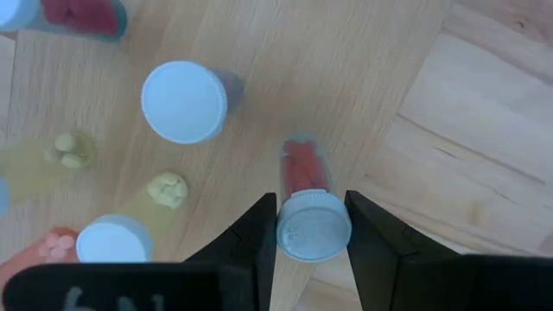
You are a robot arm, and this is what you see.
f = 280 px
<question>I'm wondering how far the small bottle at [92, 18] is from the white cap at [314, 227].
[A] 21 cm
[B] 12 cm</question>
<answer>B</answer>
<question>open gripper how much for the white cap at [314, 227]? Roughly is fine.</question>
<answer>2 cm</answer>
